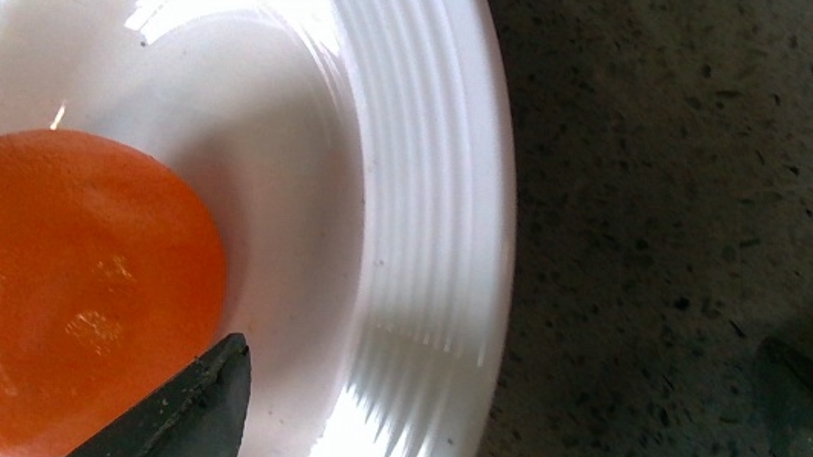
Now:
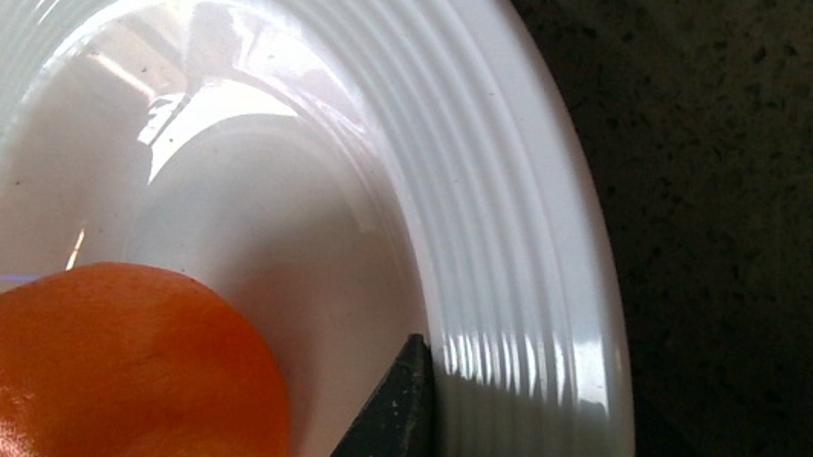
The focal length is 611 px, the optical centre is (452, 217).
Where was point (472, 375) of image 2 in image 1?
moved
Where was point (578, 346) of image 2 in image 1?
moved
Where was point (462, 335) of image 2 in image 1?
moved
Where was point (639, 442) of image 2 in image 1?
on the gripper
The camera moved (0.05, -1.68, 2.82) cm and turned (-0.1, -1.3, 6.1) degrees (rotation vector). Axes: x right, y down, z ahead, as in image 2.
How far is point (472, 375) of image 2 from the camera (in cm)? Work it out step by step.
In image 1: it moved, so can't triangulate
Estimated depth ≈ 8.1 cm
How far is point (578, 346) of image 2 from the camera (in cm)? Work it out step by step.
In image 1: it moved, so can't triangulate
Estimated depth ≈ 7.1 cm
